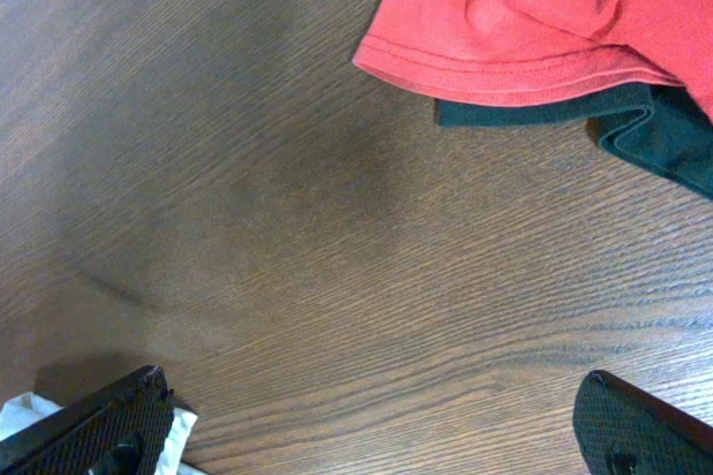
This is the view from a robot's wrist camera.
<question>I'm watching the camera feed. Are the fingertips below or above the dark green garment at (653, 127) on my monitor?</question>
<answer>below</answer>
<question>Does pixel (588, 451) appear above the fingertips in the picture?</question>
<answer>no</answer>
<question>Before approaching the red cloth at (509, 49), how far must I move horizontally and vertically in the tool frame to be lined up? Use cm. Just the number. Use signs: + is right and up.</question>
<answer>(6.4, 6.4)</answer>
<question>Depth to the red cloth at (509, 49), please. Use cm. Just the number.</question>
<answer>20.8</answer>
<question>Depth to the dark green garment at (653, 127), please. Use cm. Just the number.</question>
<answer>18.8</answer>
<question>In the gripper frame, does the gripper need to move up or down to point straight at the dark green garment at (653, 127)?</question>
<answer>up</answer>
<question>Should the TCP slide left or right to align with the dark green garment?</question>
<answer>right</answer>
